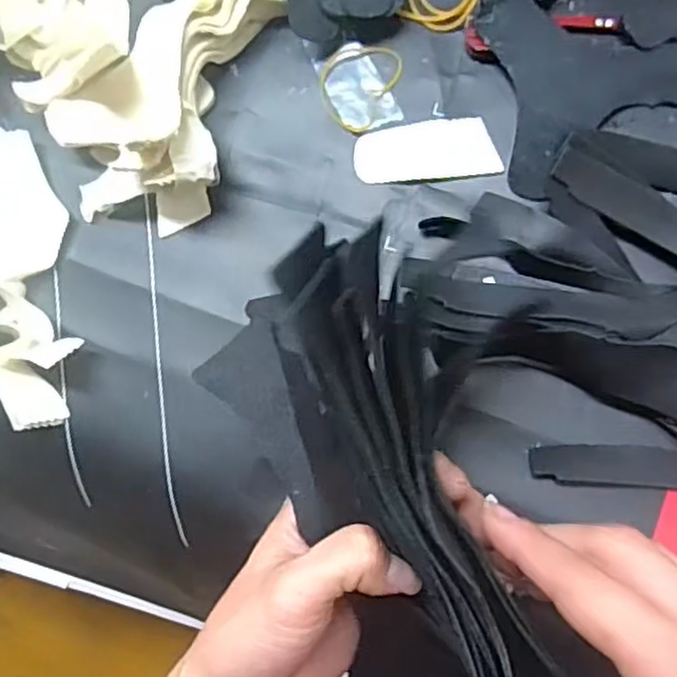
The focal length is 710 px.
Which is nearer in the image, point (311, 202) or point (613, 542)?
point (613, 542)

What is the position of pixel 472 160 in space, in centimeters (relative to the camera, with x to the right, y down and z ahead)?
(6.5, -8.6, 34.7)

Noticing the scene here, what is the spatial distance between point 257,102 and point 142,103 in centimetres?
5.9

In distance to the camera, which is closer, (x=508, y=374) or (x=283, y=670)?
(x=283, y=670)

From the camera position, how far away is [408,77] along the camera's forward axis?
0.358 m

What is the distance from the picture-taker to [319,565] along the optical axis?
236mm

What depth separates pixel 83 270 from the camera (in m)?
0.373

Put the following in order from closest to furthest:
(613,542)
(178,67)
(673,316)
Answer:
1. (613,542)
2. (673,316)
3. (178,67)

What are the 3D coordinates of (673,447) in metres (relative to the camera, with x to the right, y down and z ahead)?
(0.152, 0.050, 0.317)

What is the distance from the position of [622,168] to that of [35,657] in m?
1.093

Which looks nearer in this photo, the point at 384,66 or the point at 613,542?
the point at 613,542

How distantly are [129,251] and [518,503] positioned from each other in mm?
231

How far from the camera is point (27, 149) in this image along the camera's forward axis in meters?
0.380

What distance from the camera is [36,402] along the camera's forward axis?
35.7 cm

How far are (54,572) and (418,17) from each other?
0.397 m

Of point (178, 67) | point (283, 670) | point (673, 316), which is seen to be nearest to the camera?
point (283, 670)

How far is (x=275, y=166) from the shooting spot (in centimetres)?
36.4

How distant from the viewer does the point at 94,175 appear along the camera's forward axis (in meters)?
0.380

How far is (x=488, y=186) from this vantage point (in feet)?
1.131

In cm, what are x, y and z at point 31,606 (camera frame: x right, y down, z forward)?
(-46.3, 40.3, 105.0)

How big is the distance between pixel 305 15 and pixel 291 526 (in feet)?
0.788

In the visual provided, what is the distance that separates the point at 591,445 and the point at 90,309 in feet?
0.846

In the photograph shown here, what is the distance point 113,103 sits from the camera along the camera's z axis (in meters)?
0.355
